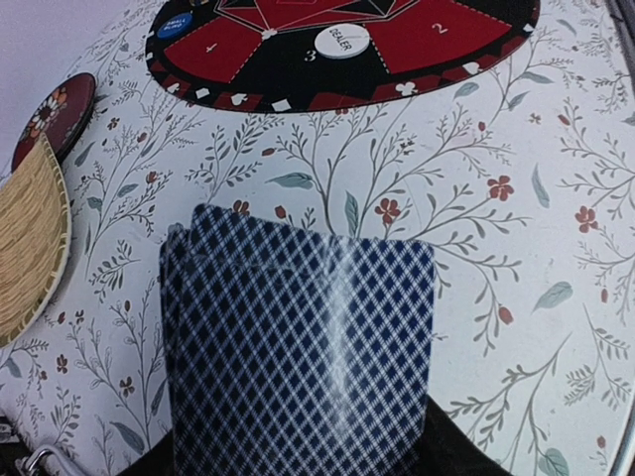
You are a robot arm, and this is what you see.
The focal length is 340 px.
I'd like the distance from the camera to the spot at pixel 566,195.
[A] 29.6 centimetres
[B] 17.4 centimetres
B
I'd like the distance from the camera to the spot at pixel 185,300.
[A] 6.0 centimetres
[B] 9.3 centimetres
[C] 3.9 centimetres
A
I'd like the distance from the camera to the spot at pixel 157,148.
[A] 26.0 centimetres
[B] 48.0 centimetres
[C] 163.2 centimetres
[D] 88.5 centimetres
A
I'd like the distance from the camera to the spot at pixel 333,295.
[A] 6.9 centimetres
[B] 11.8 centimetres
A
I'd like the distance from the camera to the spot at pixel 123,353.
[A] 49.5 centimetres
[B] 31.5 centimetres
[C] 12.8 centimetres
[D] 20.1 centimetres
D
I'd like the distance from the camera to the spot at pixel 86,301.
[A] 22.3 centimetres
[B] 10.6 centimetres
A
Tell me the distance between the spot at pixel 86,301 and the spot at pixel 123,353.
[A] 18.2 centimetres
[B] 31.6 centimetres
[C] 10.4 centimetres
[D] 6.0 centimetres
D
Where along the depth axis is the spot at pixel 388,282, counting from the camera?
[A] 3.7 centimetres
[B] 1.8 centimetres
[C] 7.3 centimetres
C
